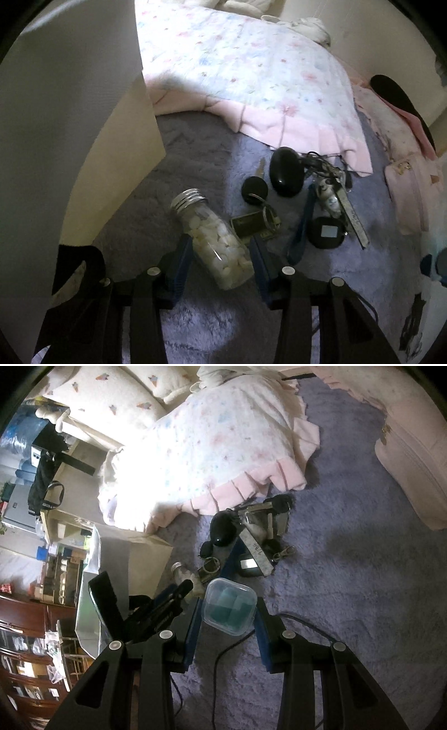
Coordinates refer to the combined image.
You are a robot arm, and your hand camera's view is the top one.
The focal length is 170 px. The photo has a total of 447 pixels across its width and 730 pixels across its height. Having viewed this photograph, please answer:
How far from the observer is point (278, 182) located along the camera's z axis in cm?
17.0

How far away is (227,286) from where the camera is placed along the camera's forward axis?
0.107 metres

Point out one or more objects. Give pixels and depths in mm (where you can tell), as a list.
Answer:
- purple carpet (195, 174): 166 mm
- beige paper bag (125, 154): 103 mm
- black square tag (326, 232): 155 mm
- floral quilt (237, 69): 186 mm
- pink bag (413, 190)
- black oval case (286, 172): 170 mm

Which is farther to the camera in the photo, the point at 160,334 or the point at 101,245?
the point at 101,245

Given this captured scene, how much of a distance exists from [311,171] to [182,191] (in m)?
0.150

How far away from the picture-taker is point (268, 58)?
0.632ft

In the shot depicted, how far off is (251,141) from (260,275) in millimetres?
159

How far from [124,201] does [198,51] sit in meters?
0.230

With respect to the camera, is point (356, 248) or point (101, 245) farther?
point (356, 248)

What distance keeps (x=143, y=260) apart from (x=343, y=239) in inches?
8.12

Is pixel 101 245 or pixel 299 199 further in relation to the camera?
pixel 299 199

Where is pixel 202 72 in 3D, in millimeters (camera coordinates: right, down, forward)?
(-25, -157, 182)

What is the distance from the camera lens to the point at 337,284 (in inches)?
2.35

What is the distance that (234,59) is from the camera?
0.190 metres

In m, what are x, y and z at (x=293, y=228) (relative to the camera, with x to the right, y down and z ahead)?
(0.074, 0.035, 0.162)

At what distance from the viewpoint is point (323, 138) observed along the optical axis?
0.615 ft

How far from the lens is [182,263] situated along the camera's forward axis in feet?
0.283

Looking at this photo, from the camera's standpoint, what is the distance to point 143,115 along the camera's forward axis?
0.096m
